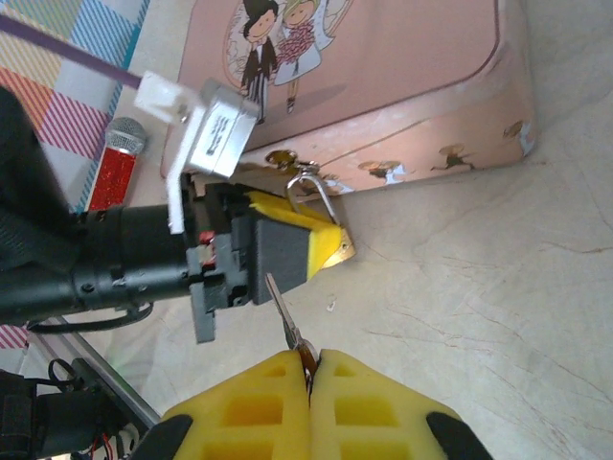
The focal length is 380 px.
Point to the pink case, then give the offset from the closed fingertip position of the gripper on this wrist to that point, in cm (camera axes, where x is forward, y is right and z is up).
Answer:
(402,86), offset (7.5, 4.4, 10.0)

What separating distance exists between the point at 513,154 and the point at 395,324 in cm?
12.2

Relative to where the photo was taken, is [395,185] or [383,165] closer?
[383,165]

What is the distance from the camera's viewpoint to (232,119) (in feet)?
0.602

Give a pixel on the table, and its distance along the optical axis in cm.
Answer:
(498, 287), 20.9 cm

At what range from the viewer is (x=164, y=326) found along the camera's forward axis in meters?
0.401

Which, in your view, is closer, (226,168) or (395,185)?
(226,168)

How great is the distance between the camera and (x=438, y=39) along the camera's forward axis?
161mm

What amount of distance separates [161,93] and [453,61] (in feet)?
0.454

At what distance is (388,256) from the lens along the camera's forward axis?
25.5cm

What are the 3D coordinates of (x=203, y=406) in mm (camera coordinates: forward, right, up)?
(66, -17, -31)

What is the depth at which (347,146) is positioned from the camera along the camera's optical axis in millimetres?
206

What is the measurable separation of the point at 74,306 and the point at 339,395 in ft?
0.562

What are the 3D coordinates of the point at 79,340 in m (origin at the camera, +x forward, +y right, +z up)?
(0.522, -0.312, -0.153)

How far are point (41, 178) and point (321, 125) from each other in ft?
0.419

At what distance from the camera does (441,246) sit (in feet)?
0.768

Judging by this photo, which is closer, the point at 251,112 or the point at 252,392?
the point at 252,392

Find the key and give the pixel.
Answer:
(284, 311)

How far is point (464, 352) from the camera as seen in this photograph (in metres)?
0.213

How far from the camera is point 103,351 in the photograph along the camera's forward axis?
1.550 feet
